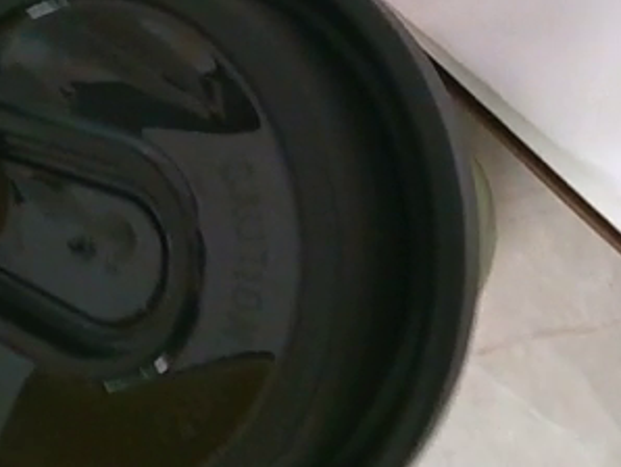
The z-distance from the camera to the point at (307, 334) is 8.4cm.
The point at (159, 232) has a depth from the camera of 9.1cm.
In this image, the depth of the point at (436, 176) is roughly 9.3cm.
